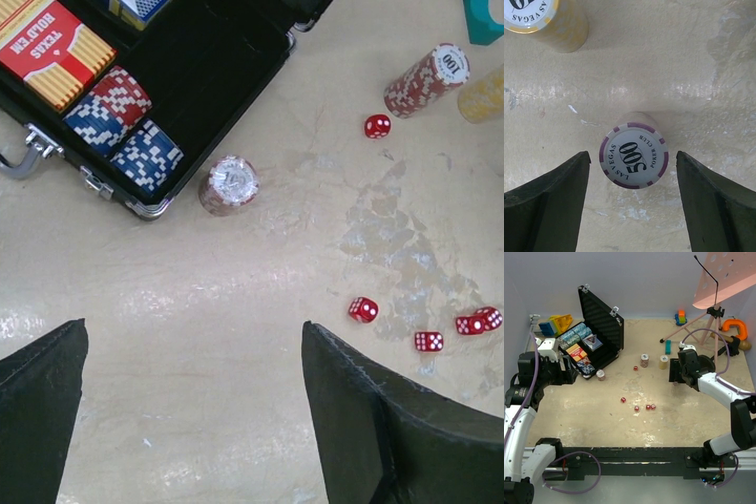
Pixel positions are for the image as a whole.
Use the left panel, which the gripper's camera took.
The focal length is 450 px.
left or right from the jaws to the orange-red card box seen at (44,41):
left
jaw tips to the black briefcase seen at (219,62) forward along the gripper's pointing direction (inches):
11.7
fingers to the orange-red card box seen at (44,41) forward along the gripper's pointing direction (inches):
10.0
